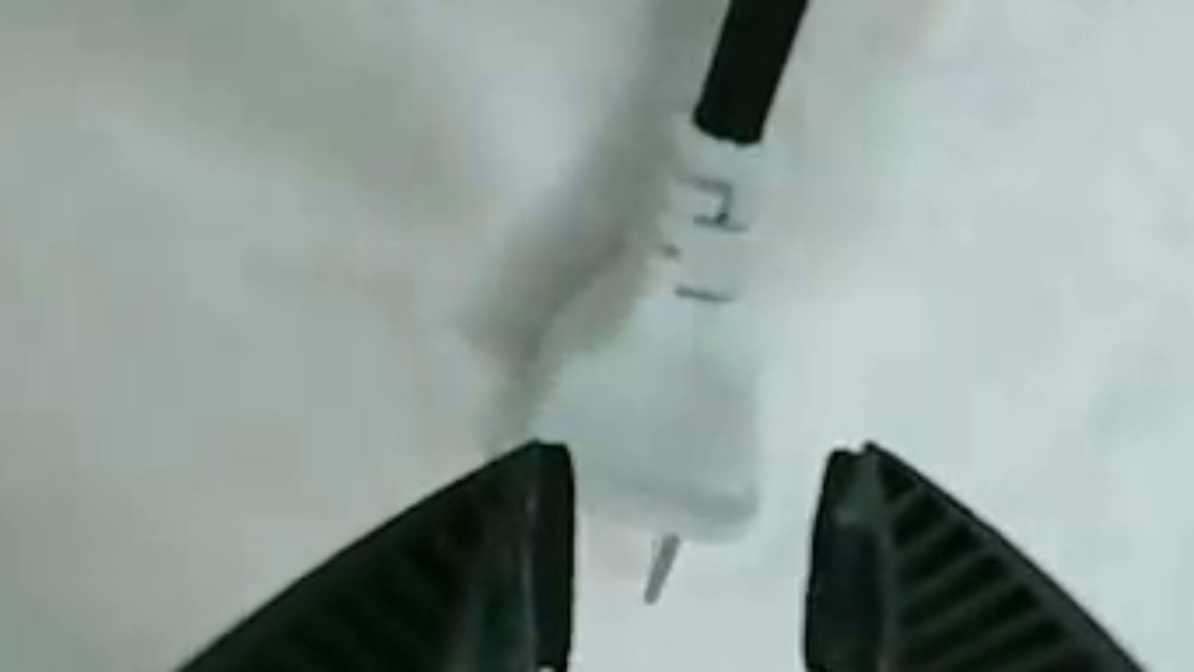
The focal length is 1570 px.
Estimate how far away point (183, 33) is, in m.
0.123
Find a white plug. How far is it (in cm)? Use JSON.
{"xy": [649, 400], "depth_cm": 13.4}
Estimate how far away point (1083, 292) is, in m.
0.133
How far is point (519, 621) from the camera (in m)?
0.121
